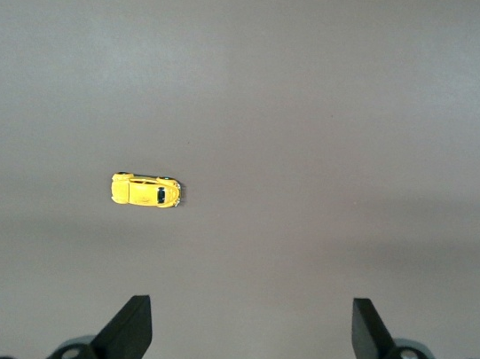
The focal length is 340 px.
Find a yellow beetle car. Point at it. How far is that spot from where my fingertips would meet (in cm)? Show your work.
Where the fingertips would meet: pixel (254, 305), depth ≈ 16.4 cm
Yellow beetle car: pixel (142, 190), depth ≈ 51.4 cm
Forward = object depth - fingertip depth = 51.4 - 16.4 = 35.0 cm
Right of the fingertips ≈ -19.1 cm
Down from the fingertips ≈ -4.5 cm
Straight-line distance = √(forward² + right² + down²) = √(35.0² + (-19.1)² + (-4.5)²) = 40.1 cm
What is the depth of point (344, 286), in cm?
56.6
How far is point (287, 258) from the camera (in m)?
0.560
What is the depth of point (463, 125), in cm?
51.2
